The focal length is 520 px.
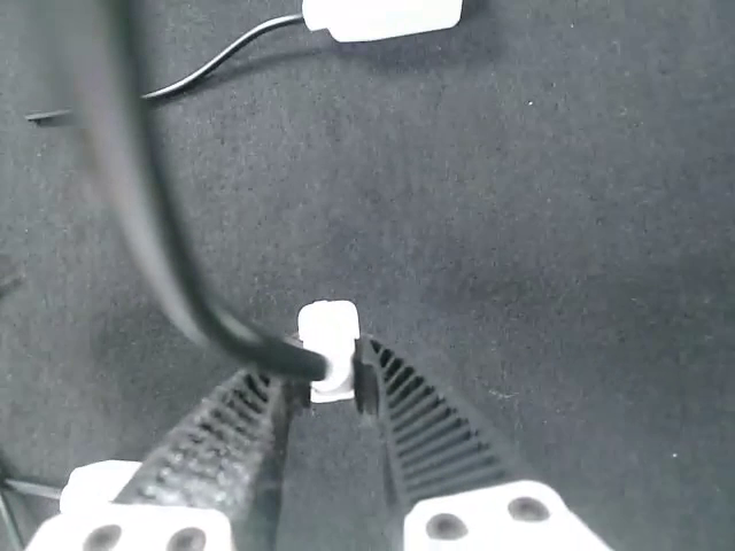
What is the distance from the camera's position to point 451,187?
186mm

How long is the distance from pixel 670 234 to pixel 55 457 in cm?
23.6

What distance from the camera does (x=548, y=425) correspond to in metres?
0.173

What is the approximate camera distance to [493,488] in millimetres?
79

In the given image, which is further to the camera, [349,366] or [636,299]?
[636,299]

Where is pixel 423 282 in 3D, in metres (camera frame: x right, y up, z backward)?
(0.022, -0.005, -0.184)

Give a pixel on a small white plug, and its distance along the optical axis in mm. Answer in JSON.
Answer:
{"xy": [330, 343], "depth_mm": 119}

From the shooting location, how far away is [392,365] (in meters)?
0.113

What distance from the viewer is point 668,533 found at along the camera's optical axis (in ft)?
0.537

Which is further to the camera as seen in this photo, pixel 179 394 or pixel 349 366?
pixel 179 394

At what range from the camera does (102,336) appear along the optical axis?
0.202 metres

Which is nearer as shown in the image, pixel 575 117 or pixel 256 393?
pixel 256 393

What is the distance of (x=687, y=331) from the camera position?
168 mm

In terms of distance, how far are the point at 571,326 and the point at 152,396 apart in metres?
0.153

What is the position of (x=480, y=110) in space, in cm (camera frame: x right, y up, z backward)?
(4.3, 5.6, -18.6)

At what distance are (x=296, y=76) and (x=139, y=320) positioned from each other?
0.365 feet

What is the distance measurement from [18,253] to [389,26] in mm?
172

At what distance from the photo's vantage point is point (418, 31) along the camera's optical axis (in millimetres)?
193
